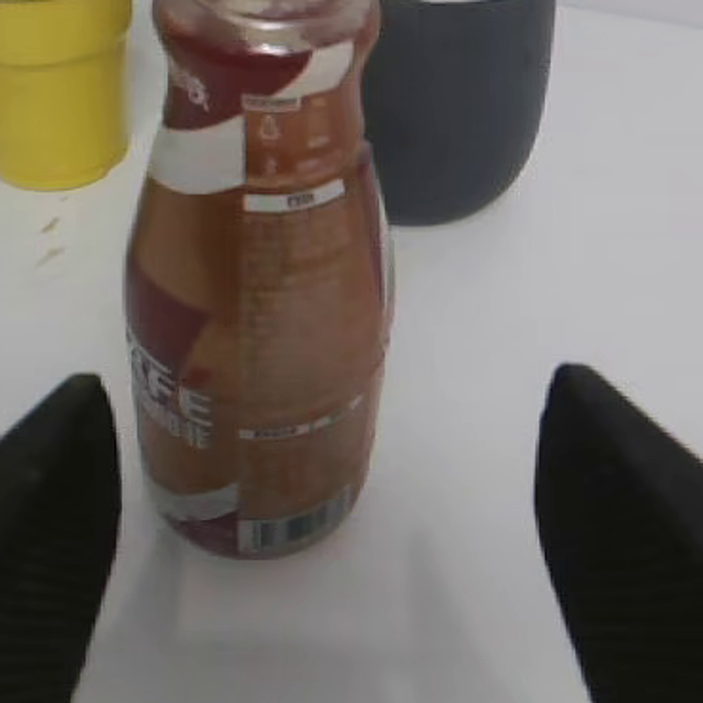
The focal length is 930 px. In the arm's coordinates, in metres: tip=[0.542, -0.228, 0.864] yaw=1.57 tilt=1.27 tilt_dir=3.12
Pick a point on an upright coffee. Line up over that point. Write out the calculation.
Upright coffee: pixel (260, 229)
Where the gripper would land: below the image
Error right in the image ≈ -0.012 m
Error up in the image ≈ 0.046 m
Image right, in the arm's axes = (cos(yaw), sin(yaw)) = (cos(1.57), sin(1.57)) = (0.001, 1.000)
Image up, in the arm's axes = (-sin(yaw), cos(yaw)) = (-1.000, 0.001)
Move = error right × image right + error up × image up = -0.012 × (0.001, 1.000) + 0.046 × (-1.000, 0.001) = (-0.046, -0.012) m
Target = tip + move = (0.542, -0.228) + (-0.046, -0.012) = (0.496, -0.240) m
Length of the move = √((-0.046)² + (-0.012)²) = 0.048 m
Already lined up (within 0.02 m)? 0.048 ≥ 0.02, so no
